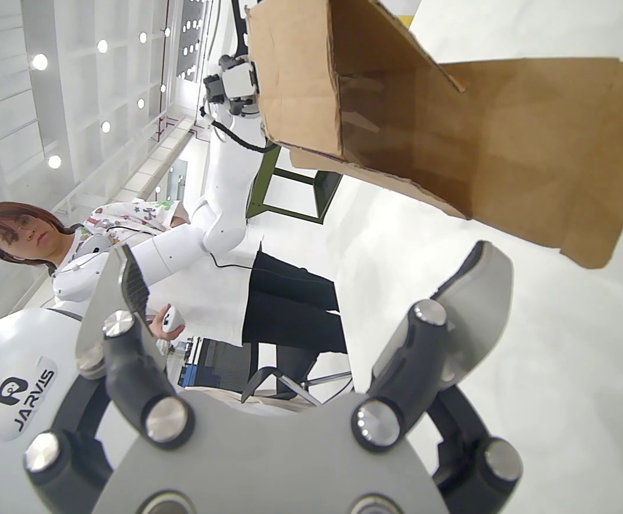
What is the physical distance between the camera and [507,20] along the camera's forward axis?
269 mm

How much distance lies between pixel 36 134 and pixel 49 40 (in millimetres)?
1456

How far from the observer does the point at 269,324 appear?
2.872ft

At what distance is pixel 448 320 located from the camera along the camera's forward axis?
3.21 inches

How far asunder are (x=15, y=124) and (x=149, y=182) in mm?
2510

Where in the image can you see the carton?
(445, 153)

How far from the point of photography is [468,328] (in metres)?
0.082

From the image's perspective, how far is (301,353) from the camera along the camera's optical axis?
108.1 centimetres

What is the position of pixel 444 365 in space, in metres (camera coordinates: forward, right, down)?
(0.075, 0.034, 0.027)

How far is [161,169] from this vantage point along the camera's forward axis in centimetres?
578.6

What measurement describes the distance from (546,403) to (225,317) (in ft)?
2.483

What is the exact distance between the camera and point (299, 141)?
0.499 feet

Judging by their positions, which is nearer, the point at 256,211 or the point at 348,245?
the point at 348,245

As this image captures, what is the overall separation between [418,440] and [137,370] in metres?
0.361

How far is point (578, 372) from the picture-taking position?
0.200m

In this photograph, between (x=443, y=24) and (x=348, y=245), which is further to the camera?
(x=348, y=245)

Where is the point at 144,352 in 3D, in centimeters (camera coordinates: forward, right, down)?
(7.2, -4.4, 2.5)

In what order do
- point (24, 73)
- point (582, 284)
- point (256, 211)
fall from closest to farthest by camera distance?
1. point (582, 284)
2. point (256, 211)
3. point (24, 73)
